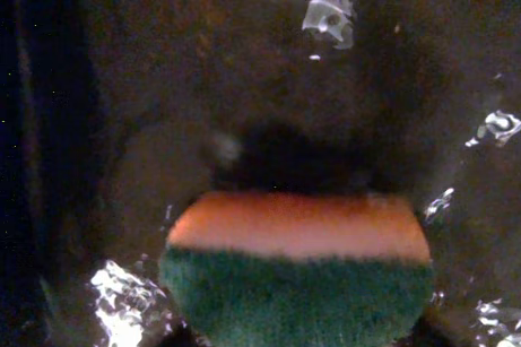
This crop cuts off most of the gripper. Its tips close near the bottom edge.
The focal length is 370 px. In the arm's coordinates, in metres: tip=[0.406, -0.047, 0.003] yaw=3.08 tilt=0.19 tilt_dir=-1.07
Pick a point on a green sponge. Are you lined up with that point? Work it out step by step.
Green sponge: at (298, 320)
Where the gripper would land: (303, 333)
Gap right in the image ≈ 0.001 m
Gap up in the image ≈ 0.017 m
Image right, in the arm's axes = (cos(yaw), sin(yaw)) = (cos(3.08), sin(3.08)) = (-0.998, 0.062)
Image up, in the arm's axes = (-sin(yaw), cos(yaw)) = (-0.062, -0.998)
Move = gap right * image right + gap up * image up = 0.001 * (-0.998, 0.062) + 0.017 * (-0.062, -0.998) = (-0.002, -0.017) m
Target = tip + move = (0.406, -0.047) + (-0.002, -0.017) = (0.404, -0.064) m
Length of the move = sqrt((-0.002)^2 + (-0.017)^2) = 0.017 m
Lined up (within 0.02 m)? 0.017 < 0.02, so yes
